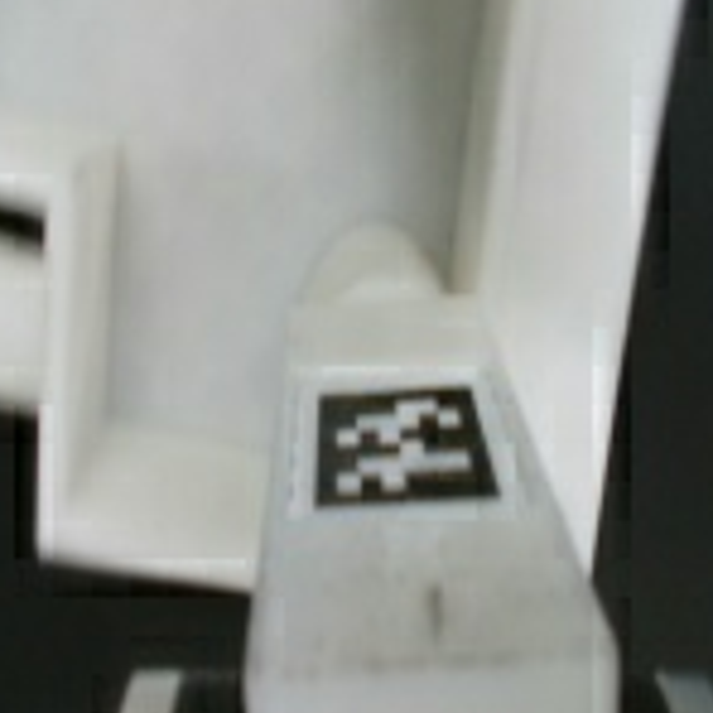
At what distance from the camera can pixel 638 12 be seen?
11.4 centimetres

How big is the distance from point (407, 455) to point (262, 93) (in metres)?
0.07

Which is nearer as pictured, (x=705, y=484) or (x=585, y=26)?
(x=585, y=26)

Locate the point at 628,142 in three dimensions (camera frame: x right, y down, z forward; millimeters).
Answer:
(43, -19, 118)

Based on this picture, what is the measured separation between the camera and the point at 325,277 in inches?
5.71

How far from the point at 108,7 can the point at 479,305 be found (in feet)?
0.24

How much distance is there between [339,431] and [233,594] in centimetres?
8.2

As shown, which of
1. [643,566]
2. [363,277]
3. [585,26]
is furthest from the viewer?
[643,566]

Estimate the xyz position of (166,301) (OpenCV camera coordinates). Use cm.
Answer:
(-3.7, -0.6, 14.8)

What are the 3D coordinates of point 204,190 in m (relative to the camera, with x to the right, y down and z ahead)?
(-0.029, -0.018, 0.145)

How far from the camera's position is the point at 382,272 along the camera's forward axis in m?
0.14

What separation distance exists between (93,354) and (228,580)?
3.5 centimetres

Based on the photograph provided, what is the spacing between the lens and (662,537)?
0.524 ft

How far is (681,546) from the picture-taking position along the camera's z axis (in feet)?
0.53

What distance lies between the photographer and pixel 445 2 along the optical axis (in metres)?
0.14

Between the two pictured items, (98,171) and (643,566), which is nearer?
(98,171)

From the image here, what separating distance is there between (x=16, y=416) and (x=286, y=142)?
0.06m

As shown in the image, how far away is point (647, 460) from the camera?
15.7 centimetres

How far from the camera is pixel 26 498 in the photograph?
0.15m

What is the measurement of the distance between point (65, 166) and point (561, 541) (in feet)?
0.28

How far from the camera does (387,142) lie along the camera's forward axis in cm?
14.4

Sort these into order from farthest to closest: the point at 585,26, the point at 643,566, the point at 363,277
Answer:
the point at 643,566
the point at 363,277
the point at 585,26

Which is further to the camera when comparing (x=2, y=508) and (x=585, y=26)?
(x=2, y=508)
